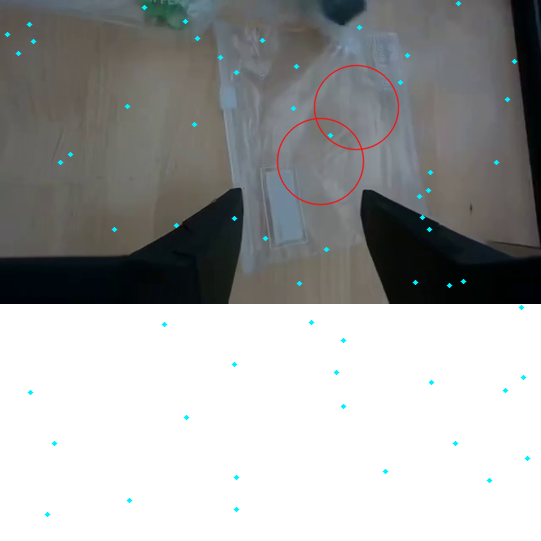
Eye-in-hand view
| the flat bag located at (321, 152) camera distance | 19.6 cm. |
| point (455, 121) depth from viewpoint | 24.8 cm. |
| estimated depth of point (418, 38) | 24.7 cm. |
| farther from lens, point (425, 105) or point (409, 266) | Point (425, 105). |
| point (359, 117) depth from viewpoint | 21.1 cm. |
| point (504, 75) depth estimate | 28.2 cm. |
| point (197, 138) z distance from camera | 16.8 cm. |
